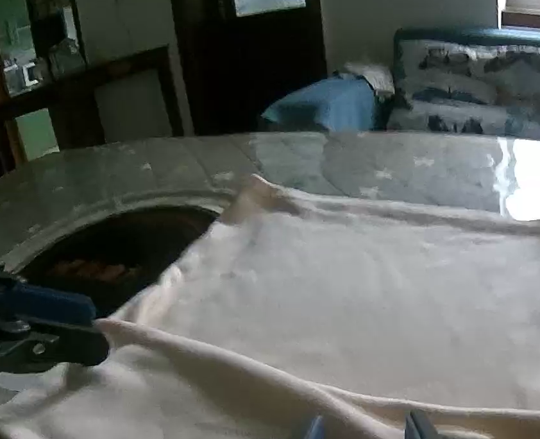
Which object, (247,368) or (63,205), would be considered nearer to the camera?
(247,368)

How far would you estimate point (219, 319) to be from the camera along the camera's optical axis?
0.269 metres

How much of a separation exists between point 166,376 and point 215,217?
0.223 m

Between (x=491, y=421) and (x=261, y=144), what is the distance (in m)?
0.495

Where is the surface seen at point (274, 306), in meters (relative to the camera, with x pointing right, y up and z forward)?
(0.002, -0.049, 0.269)

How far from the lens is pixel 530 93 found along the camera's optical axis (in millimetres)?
1480

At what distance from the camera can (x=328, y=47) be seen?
212.0cm

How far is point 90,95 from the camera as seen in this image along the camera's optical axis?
2956mm

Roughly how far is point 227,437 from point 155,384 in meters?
0.049

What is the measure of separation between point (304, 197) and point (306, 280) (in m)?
0.116

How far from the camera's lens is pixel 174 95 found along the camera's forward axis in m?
2.694

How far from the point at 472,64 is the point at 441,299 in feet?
5.292

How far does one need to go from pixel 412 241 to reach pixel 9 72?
5162mm

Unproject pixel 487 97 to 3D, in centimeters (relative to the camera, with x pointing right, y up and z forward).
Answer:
(75.1, 46.6, 155.5)

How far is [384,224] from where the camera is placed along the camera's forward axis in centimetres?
33.7

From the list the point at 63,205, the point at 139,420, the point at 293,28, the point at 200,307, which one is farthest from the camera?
the point at 293,28

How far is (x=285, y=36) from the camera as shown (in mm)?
2401

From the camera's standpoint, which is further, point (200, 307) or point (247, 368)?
point (200, 307)

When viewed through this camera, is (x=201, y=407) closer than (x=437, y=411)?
No

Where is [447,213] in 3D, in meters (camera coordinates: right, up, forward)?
(0.131, 0.007, 0.336)

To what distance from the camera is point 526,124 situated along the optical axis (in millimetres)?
1440

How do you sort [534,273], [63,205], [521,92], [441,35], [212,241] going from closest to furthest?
[534,273], [212,241], [63,205], [521,92], [441,35]

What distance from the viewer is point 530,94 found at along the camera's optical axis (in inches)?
58.40
